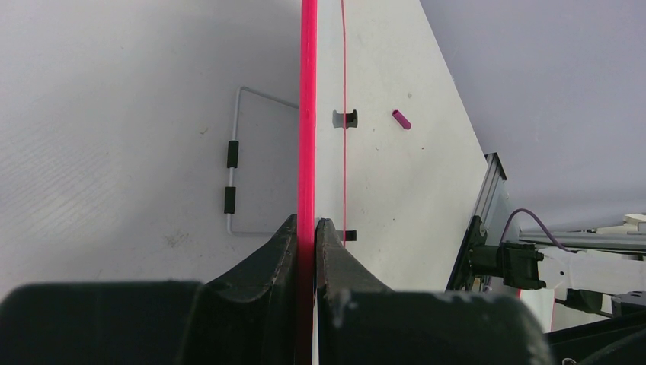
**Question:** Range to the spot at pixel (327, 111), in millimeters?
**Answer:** 419 millimeters, roughly.

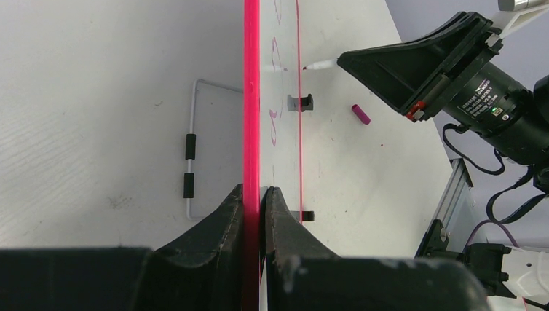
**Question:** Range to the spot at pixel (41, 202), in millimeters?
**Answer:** 247 millimeters, roughly.

